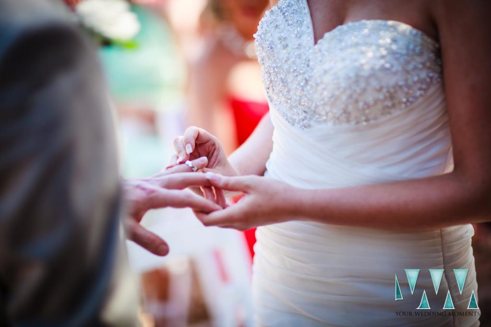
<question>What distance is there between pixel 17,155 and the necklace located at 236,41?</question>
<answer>Roughly 131.0 cm</answer>
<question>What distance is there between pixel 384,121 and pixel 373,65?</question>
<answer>Roughly 7.3 cm</answer>
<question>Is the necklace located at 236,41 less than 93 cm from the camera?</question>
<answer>No</answer>
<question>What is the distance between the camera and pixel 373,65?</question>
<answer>Roughly 81.3 cm</answer>
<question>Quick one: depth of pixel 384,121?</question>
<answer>Roughly 82.9 cm</answer>
